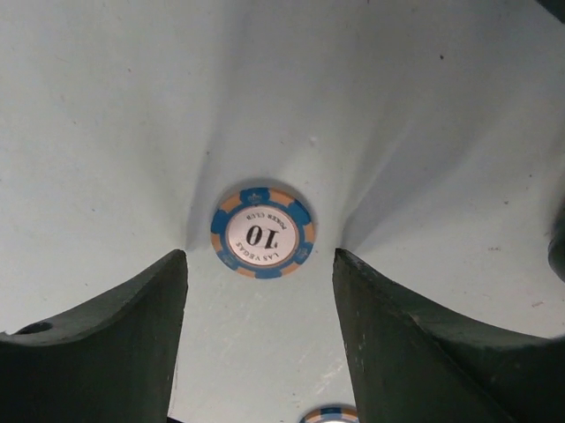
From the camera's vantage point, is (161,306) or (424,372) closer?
(424,372)

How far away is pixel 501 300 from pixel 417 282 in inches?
1.45

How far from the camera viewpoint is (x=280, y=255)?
0.499 ft

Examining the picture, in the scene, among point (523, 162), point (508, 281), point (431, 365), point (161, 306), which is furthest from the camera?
point (508, 281)

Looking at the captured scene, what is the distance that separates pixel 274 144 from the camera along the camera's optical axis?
0.432ft

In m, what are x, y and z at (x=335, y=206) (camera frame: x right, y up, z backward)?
(0.019, 0.002, -0.142)

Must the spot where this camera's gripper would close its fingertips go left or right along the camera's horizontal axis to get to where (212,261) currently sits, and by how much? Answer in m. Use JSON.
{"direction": "left", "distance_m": 0.020}

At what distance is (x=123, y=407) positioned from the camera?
0.247 feet

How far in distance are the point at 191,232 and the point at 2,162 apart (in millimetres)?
75

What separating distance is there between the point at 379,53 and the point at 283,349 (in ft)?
0.43

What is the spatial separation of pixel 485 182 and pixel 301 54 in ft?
0.26

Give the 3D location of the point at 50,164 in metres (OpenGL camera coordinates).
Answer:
(-0.086, 0.018, -0.136)

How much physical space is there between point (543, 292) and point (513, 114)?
0.258ft

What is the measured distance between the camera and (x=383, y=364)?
88mm

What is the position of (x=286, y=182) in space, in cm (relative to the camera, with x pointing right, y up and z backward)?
(0.1, 1.0, -13.8)

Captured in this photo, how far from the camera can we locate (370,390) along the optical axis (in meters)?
0.10

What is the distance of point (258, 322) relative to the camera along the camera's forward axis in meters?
0.17

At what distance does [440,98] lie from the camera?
0.12 metres

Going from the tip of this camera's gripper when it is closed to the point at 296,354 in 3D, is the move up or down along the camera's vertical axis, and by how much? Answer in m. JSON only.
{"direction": "down", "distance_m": 0.050}

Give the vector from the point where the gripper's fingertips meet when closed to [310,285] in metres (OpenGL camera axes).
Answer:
(0.021, -0.013, -0.010)

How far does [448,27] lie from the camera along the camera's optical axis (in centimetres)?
11.4

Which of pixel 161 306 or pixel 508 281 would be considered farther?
pixel 508 281

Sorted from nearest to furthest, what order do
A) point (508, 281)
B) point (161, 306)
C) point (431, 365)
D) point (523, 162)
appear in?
point (431, 365)
point (161, 306)
point (523, 162)
point (508, 281)

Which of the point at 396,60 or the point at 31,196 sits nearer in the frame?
the point at 396,60

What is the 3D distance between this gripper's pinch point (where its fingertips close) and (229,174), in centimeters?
3.5

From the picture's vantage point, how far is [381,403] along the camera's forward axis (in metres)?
0.09

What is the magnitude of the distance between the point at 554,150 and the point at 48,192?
0.18 metres
